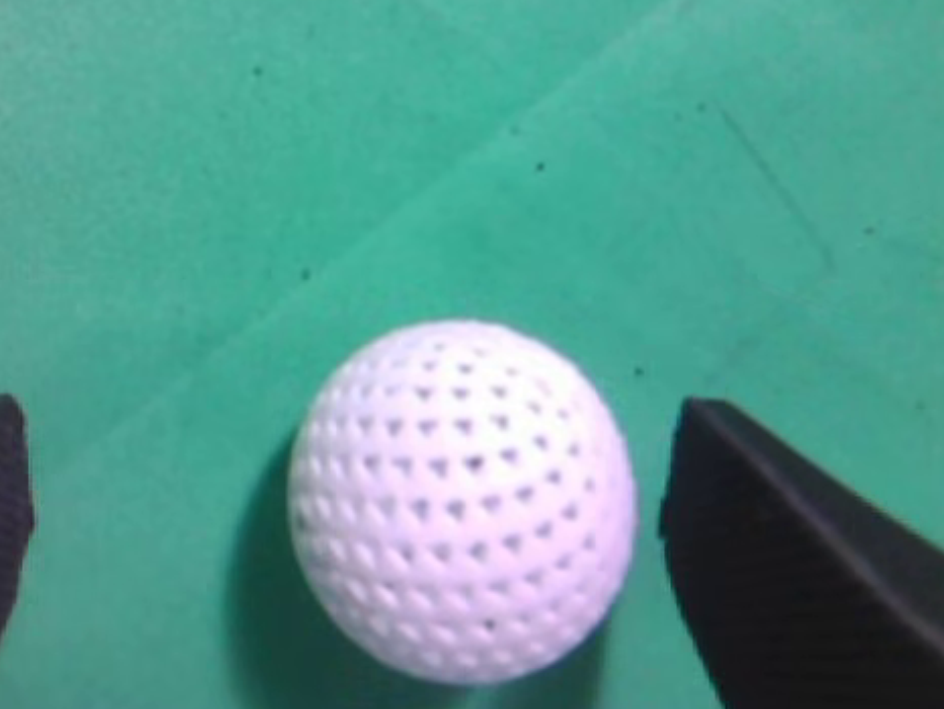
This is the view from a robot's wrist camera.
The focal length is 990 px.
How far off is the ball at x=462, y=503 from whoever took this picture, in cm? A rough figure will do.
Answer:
10 cm
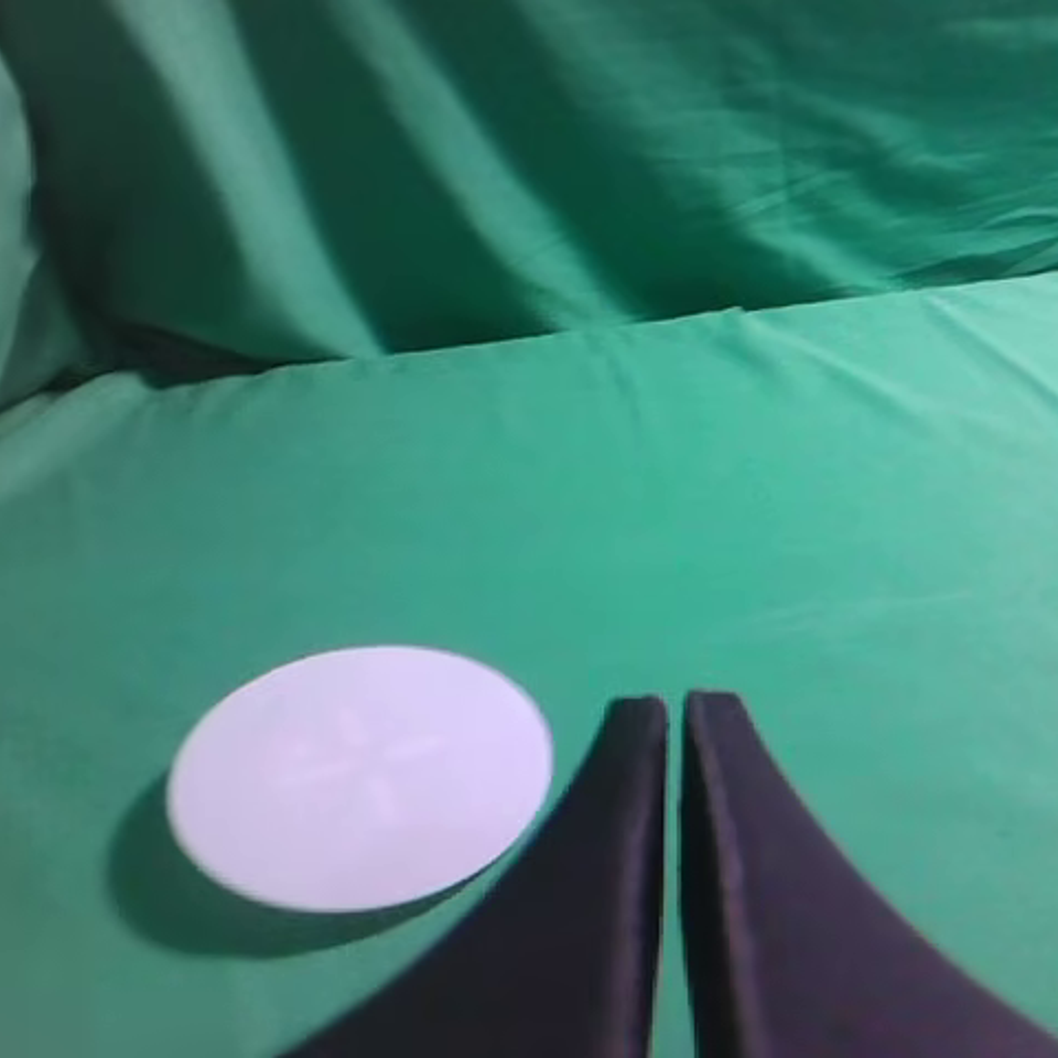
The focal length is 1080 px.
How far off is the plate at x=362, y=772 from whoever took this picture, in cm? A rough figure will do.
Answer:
35 cm
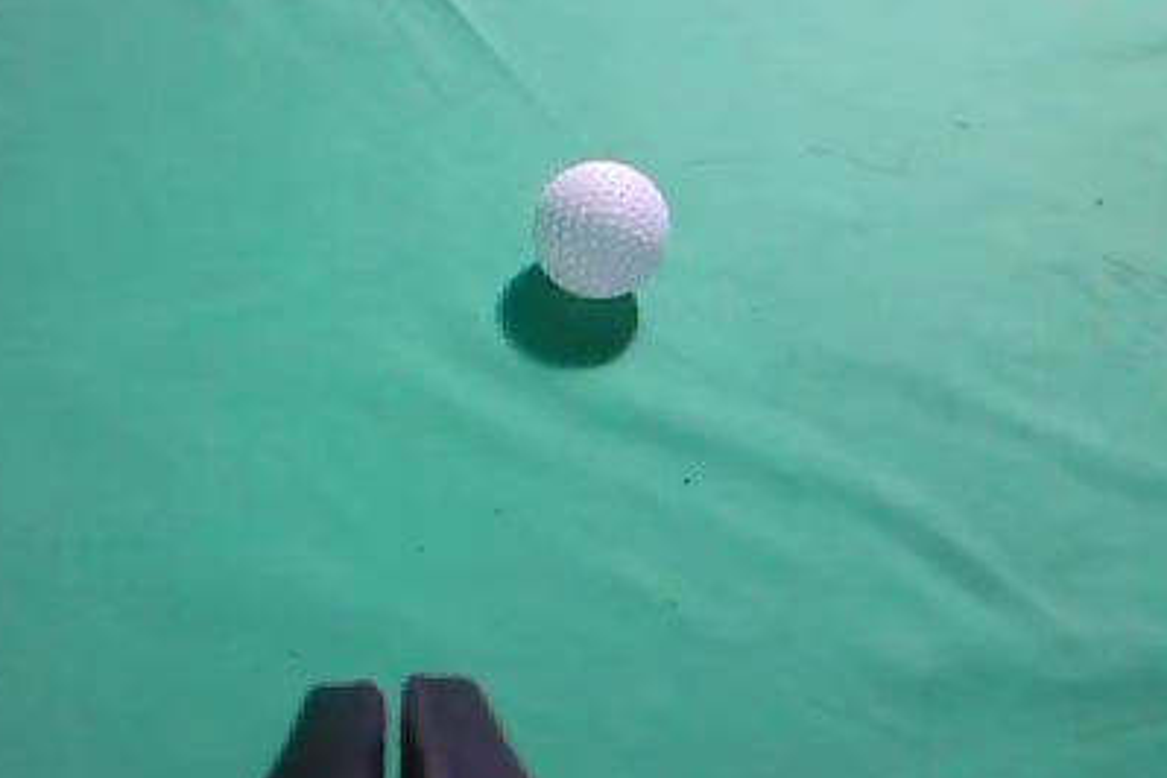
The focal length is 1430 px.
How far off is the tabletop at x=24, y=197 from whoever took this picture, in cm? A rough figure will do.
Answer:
45 cm
